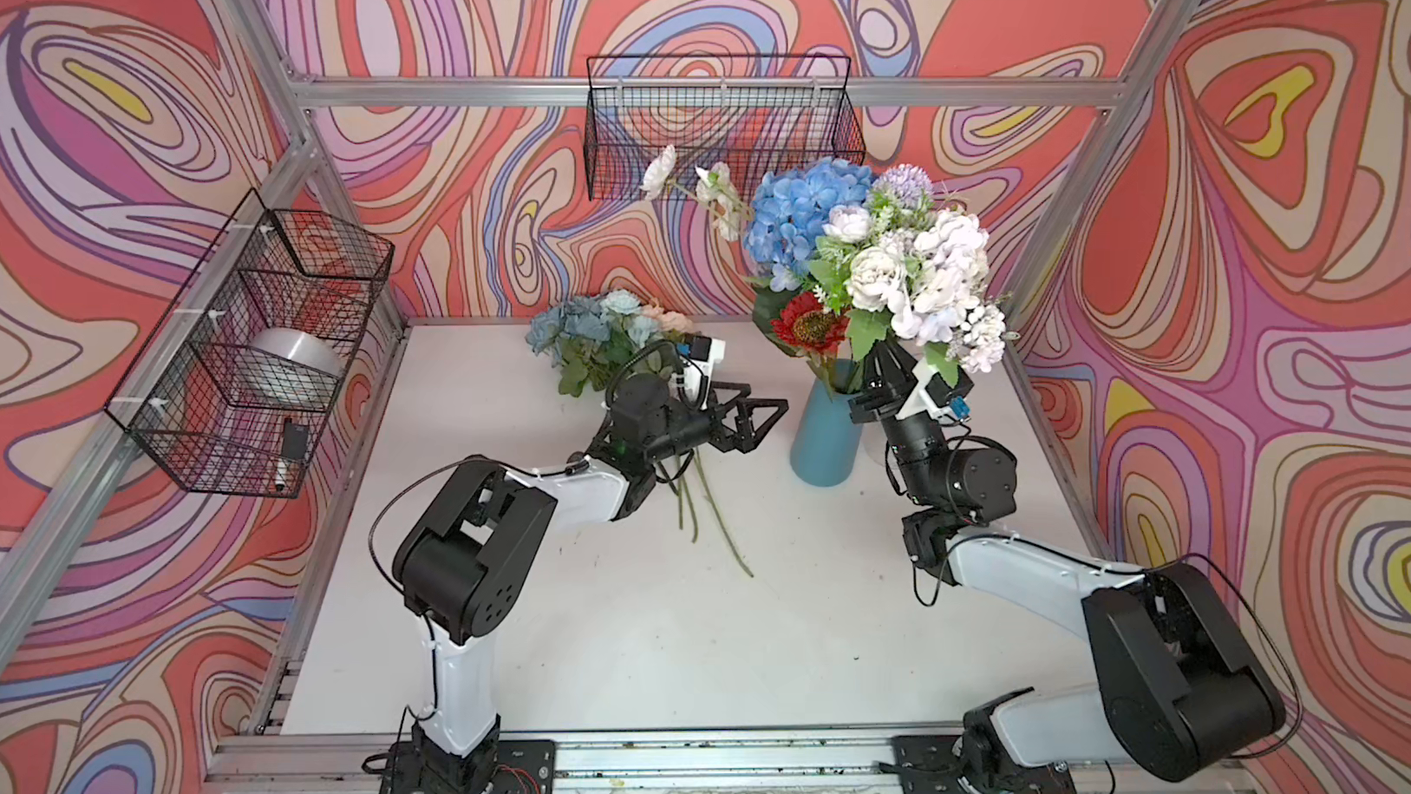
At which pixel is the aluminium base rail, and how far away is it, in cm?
(702, 790), 73.8 cm
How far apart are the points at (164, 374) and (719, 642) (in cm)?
71.0
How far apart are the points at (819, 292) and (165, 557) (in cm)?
75.9
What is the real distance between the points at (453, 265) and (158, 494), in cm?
61.5
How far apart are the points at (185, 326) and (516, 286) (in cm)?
58.4
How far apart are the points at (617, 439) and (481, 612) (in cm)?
28.9
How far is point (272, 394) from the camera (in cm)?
75.5
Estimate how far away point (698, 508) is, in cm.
97.4
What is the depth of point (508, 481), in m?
0.56
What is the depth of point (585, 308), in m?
1.11
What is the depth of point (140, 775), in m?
0.65
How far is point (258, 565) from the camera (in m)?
0.85
